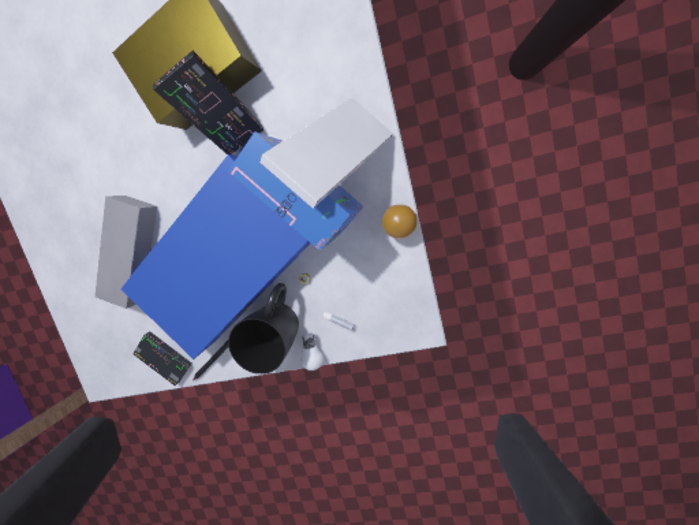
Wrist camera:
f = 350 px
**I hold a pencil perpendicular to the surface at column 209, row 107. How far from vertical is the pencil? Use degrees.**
48

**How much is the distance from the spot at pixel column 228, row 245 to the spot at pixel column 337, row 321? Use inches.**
7

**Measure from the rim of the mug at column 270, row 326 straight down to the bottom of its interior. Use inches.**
3

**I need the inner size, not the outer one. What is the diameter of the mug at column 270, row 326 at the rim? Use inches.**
3

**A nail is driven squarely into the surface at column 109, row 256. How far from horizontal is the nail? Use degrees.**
90

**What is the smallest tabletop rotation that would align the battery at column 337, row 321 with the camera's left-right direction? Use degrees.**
23

